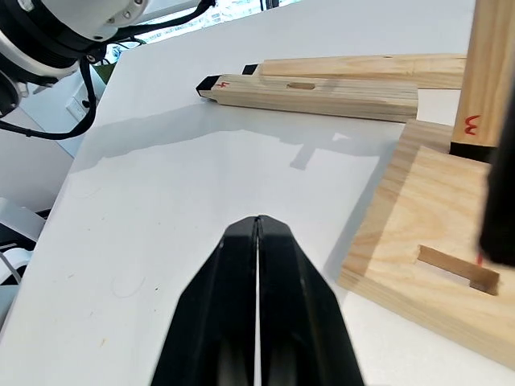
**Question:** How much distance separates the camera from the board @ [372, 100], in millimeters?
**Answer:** 229 millimeters

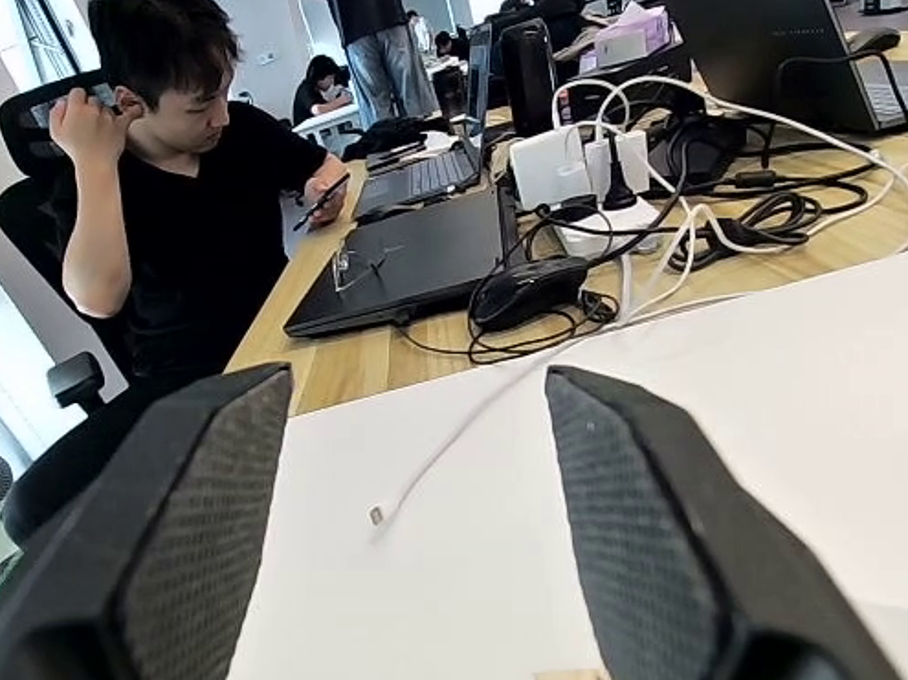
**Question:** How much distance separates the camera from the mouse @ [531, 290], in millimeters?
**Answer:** 426 millimeters

